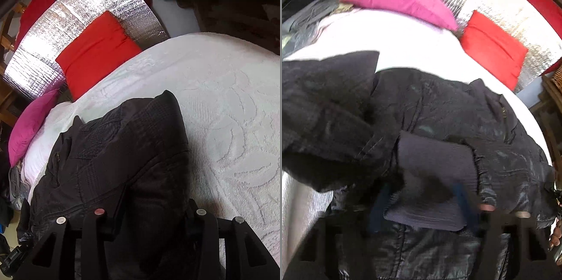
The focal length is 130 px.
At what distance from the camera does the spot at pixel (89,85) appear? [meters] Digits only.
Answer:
0.501
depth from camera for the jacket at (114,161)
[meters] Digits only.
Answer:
0.136
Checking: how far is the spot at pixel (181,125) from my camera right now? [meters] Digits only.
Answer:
0.106
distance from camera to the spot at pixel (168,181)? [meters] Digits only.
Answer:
0.090
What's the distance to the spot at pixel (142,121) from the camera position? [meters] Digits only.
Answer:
0.125
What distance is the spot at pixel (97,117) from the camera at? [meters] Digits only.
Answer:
0.270
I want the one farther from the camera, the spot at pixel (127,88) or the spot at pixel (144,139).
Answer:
spot at pixel (127,88)
